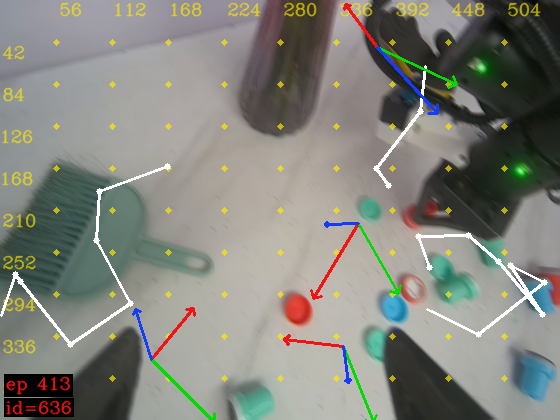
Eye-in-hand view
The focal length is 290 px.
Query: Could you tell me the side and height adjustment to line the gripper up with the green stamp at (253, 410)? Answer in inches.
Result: 0.4 left, 6.9 down
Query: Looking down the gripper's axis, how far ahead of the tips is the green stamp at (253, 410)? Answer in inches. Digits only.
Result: 2.8
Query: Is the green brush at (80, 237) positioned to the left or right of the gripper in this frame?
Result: left
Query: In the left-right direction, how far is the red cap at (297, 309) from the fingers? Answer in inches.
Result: 1.2 right
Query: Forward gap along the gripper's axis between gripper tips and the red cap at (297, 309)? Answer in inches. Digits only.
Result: 5.8
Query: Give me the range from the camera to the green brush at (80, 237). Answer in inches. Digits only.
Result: 11.3
